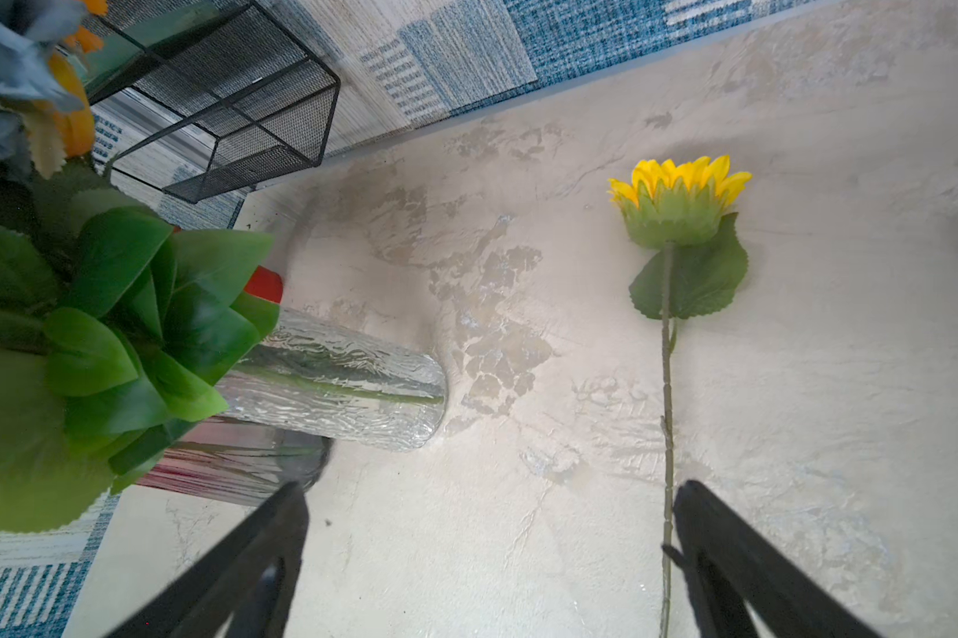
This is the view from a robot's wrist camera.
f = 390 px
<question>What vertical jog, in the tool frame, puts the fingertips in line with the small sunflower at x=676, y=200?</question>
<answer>Move 22mm up.</answer>
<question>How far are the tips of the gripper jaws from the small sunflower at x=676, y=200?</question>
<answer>Distance is 222mm.</answer>
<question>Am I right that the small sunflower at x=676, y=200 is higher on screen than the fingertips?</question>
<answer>Yes.</answer>
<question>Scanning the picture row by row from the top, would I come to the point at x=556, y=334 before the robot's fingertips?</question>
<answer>Yes.</answer>
